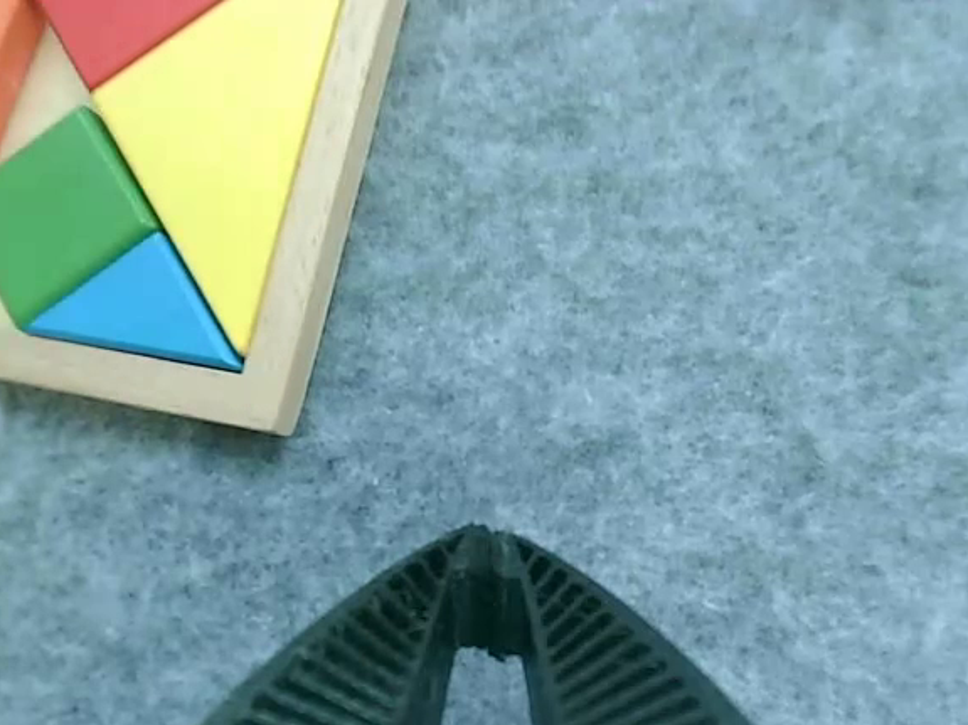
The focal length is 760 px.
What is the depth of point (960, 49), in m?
0.14
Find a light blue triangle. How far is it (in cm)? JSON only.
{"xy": [140, 306], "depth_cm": 14.8}
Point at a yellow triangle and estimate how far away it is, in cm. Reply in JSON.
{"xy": [207, 116], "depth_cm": 15.3}
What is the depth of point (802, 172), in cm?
14.4
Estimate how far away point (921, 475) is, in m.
0.13
